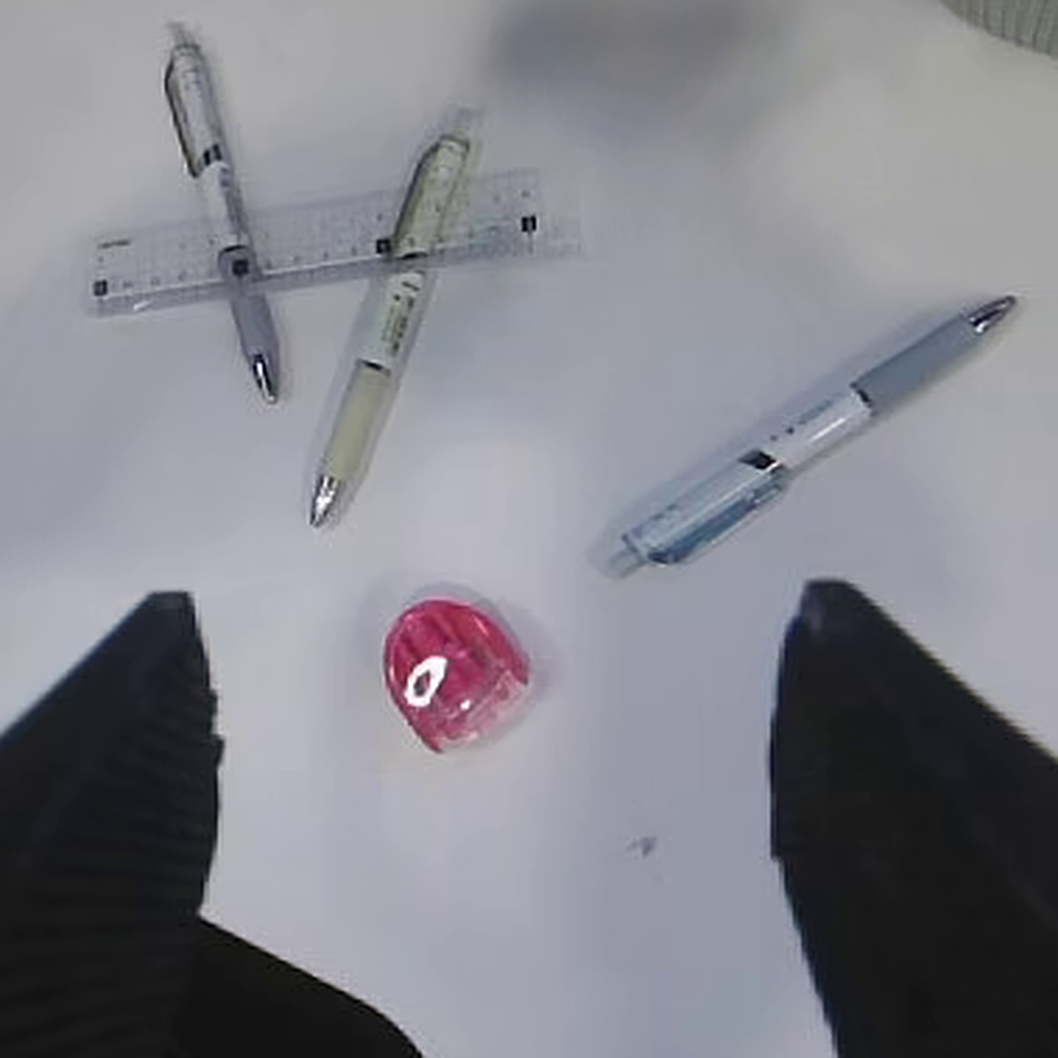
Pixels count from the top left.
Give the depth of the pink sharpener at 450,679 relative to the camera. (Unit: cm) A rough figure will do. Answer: 40
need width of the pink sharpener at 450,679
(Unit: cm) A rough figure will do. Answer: 4
